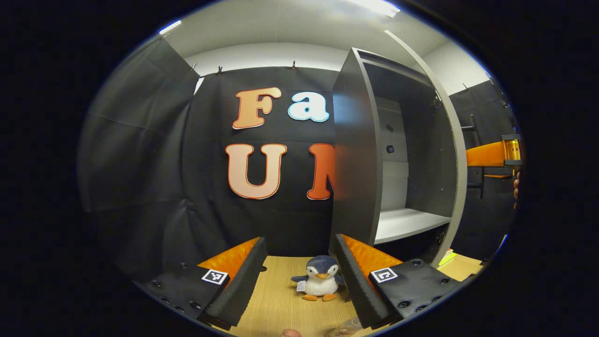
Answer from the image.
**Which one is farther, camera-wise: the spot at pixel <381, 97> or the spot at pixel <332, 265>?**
the spot at pixel <381, 97>

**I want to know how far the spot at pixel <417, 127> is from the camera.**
0.485 metres

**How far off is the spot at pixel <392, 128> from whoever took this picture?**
0.580 metres

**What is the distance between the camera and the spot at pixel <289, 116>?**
0.717 metres

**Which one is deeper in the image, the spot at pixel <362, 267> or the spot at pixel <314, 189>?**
the spot at pixel <314, 189>

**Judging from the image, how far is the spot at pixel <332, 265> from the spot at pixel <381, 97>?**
0.832 metres

